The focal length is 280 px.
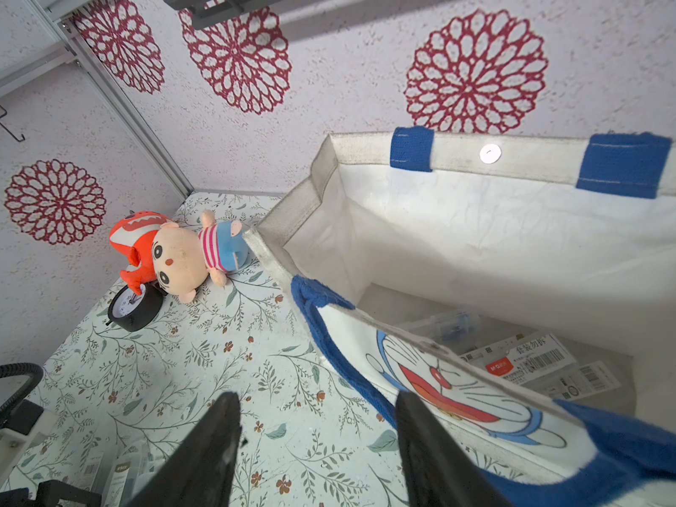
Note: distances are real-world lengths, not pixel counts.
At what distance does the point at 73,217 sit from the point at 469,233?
0.80 metres

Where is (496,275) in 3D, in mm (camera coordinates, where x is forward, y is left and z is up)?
(281, -149, -19)

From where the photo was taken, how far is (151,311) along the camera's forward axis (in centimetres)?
51.7

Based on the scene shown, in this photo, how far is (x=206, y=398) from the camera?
0.40m

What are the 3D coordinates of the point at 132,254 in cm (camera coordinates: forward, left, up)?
(55.0, 42.2, -0.1)

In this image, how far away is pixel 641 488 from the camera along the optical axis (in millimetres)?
114

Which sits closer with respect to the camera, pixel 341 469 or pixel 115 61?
pixel 341 469

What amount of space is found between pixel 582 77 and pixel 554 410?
1.305 ft

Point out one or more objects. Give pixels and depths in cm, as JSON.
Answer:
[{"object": "canvas bag", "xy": [486, 228], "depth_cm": 26.0}]

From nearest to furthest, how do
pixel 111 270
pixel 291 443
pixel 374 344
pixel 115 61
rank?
pixel 374 344, pixel 291 443, pixel 115 61, pixel 111 270

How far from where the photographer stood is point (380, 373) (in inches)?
7.55

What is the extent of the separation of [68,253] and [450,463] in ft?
2.74

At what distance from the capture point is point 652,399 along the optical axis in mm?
230

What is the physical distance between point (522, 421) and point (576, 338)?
0.24m

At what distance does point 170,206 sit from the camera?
31.54 inches

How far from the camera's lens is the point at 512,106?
15.71 inches

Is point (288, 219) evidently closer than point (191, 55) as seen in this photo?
Yes

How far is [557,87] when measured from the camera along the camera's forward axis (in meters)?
0.37
